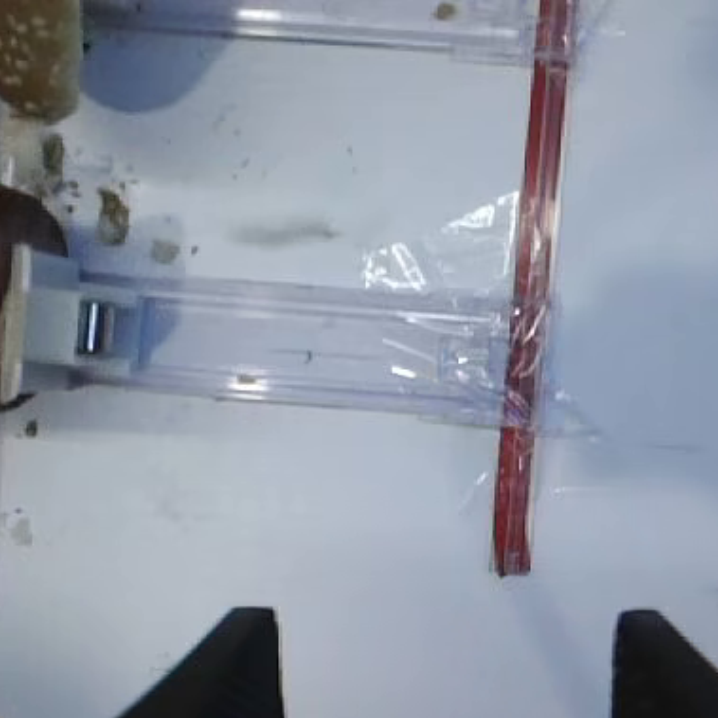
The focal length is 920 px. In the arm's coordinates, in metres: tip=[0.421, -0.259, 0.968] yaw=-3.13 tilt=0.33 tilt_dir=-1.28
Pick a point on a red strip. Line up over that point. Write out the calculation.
Red strip: pixel (554, 33)
Spot straight below the gripper: (493, 503)
Offset right in the picture ≈ 0.016 m
Offset up in the picture ≈ 0.139 m
Picture right, in the arm's axes = (cos(yaw), sin(yaw)) = (cos(-3.13), sin(-3.13)) = (-1.000, -0.012)
Picture up, in the arm's axes = (-sin(yaw), cos(yaw)) = (0.012, -1.000)
Move = offset right × picture right + offset up × picture up = 0.016 × (-1.000, -0.012) + 0.139 × (0.012, -1.000) = (-0.014, -0.139) m
Target = tip + move = (0.421, -0.259) + (-0.014, -0.139) = (0.407, -0.398) m
Length of the move = √((-0.014)² + (-0.139)²) = 0.140 m
Lined up already (within 0.02 m)? 0.140 ≥ 0.02, so no
